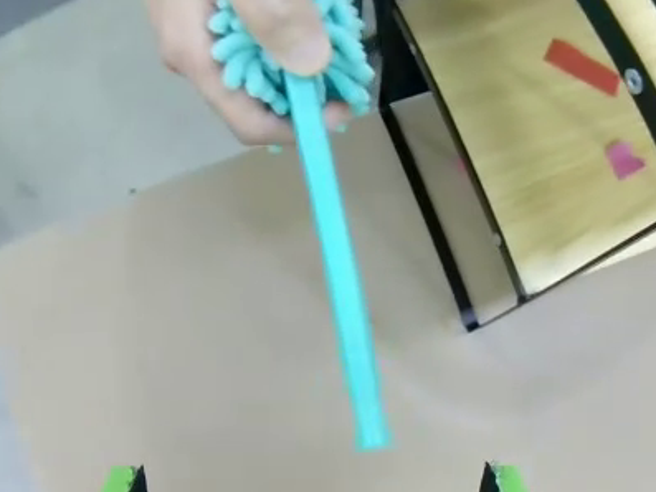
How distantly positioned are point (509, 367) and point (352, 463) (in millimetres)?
145

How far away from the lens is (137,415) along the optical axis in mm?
455

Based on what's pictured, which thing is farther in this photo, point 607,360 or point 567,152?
point 607,360

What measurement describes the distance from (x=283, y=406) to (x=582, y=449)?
0.801 feet

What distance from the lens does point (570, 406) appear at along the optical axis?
1.452 ft

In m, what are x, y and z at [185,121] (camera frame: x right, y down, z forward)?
(-0.368, -0.331, 1.523)

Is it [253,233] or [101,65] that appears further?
[101,65]

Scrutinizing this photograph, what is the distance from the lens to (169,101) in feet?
5.06

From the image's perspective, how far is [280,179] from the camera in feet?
1.64

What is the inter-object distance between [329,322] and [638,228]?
9.69 inches

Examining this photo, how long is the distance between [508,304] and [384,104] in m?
0.20

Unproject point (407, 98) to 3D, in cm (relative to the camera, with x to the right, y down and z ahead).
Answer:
(6.9, -12.9, 50.9)

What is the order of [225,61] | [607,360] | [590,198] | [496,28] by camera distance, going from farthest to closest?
[607,360] → [496,28] → [590,198] → [225,61]

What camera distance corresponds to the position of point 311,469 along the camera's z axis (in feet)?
1.44

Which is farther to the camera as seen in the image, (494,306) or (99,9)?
(99,9)

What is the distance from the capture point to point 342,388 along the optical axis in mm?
454

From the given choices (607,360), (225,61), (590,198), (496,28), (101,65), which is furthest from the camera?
(101,65)

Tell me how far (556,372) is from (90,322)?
387 mm

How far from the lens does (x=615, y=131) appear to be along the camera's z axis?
0.33m

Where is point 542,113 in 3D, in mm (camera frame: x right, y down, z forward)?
(125, -79, 331)

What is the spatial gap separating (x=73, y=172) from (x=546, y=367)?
4.546 ft

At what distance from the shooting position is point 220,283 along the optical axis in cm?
48.0

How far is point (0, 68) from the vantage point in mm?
1613
